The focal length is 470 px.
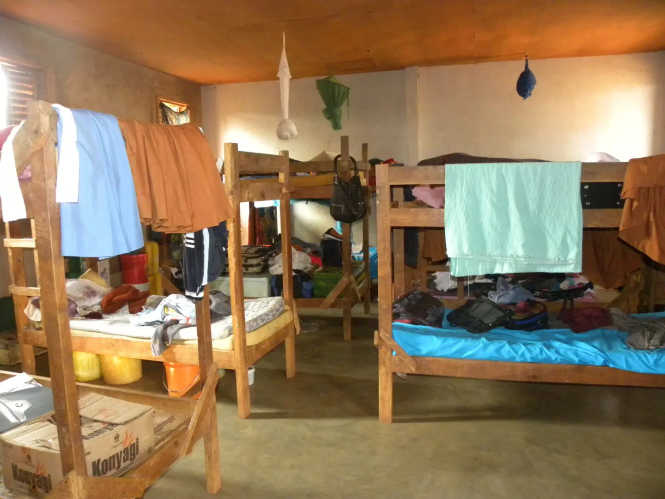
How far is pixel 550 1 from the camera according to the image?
457 centimetres

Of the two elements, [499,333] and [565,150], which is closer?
[499,333]

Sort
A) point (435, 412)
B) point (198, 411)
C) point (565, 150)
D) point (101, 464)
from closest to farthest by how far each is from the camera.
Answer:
1. point (101, 464)
2. point (198, 411)
3. point (435, 412)
4. point (565, 150)

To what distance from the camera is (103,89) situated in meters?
6.18

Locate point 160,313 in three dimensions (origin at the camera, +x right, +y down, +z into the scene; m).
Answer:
(-1.29, 0.48, 3.56)

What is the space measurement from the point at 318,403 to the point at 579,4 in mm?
4549

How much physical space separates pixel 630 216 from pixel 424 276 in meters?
2.51

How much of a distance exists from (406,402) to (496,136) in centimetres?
514

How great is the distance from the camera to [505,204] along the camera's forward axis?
9.41 ft

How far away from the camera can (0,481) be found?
6.55 feet

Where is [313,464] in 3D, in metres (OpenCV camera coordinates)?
(-0.11, 1.25, 2.75)

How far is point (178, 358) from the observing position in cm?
331

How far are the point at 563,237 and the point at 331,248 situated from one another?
3.67 metres

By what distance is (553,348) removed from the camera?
3.12 m

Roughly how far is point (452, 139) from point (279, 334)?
4928mm

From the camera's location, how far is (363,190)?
537 centimetres

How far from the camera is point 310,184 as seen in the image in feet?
17.1

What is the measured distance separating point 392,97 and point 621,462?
6100mm

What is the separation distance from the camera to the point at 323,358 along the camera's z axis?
4.45 m

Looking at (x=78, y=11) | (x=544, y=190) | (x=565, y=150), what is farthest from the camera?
(x=565, y=150)

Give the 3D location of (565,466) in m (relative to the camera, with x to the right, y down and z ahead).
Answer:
(1.31, 1.22, 2.67)

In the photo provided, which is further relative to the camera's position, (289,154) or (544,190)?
(289,154)

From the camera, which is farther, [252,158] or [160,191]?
[252,158]
